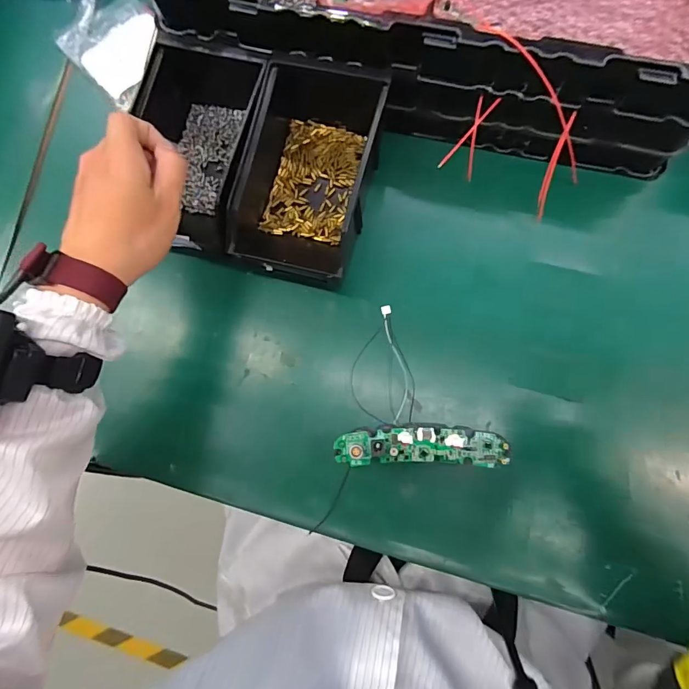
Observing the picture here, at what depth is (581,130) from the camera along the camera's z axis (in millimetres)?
366

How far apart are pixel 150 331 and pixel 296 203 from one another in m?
0.19

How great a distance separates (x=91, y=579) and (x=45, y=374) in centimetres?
107.3

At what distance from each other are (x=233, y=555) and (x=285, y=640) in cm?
26.4

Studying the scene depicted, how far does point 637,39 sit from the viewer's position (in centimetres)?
34.0

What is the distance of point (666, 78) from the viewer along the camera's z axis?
0.31 meters

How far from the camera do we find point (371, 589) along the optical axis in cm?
36.5

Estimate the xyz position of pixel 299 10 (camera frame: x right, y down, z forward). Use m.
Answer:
(-0.034, -0.254, 0.324)

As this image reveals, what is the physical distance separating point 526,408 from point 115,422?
0.38 metres

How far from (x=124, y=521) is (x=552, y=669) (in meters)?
0.69

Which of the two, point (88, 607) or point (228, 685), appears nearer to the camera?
point (228, 685)

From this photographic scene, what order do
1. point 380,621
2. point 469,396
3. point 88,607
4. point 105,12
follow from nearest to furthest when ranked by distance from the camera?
point 380,621 < point 469,396 < point 105,12 < point 88,607

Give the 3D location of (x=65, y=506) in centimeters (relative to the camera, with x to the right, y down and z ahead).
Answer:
(-17.6, 10.2, 26.9)

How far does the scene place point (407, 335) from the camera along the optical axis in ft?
1.28

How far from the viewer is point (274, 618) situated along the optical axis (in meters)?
0.32

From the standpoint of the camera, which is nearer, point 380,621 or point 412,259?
point 380,621

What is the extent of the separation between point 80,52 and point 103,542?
2.347 ft

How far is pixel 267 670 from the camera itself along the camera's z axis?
0.28 meters

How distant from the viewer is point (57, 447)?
0.26 m

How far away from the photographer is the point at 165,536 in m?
0.80

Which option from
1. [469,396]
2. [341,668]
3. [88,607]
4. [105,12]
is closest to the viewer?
[341,668]

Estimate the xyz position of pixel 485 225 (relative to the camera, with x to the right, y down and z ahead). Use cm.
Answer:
(13.3, -11.3, 40.3)
